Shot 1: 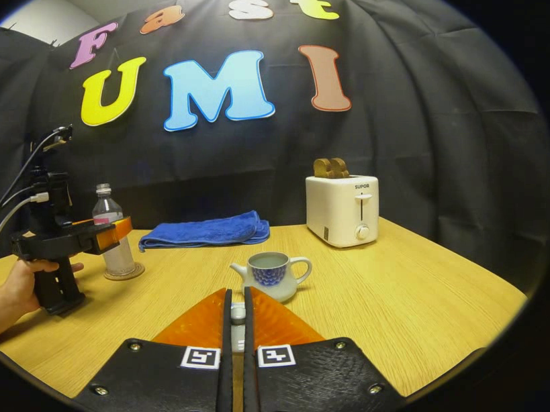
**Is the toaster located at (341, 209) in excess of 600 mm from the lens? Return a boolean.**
false

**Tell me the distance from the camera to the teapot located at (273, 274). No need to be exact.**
I'd estimate 274 mm.

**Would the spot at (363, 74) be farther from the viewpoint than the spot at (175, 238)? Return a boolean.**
true

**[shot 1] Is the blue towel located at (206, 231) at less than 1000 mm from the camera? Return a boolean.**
true

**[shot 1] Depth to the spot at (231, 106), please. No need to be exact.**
Somewhere near 585 mm.

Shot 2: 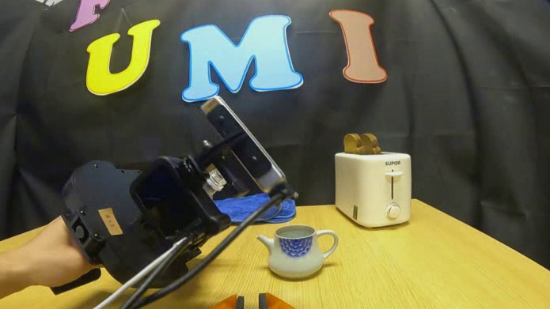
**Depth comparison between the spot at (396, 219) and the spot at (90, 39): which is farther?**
The spot at (90, 39) is the farther one.

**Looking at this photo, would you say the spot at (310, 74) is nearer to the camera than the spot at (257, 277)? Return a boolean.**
false

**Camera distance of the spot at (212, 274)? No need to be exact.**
Estimated at 327 mm.

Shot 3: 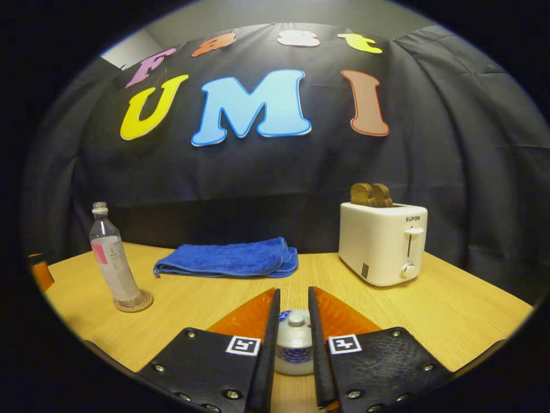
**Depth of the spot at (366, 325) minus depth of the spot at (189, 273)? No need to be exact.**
Estimated -308 mm.

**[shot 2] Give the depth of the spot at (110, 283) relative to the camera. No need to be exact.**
The depth is 280 mm.

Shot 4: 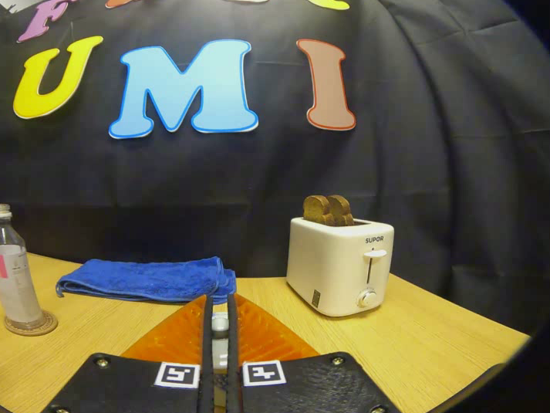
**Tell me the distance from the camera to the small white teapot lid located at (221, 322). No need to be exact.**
Somewhere near 108 mm.

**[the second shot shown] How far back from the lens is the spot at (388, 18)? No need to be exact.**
I'd estimate 716 mm.

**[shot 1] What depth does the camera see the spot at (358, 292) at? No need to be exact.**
289 mm, roughly.

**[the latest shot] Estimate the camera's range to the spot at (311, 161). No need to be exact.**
Close to 587 mm.

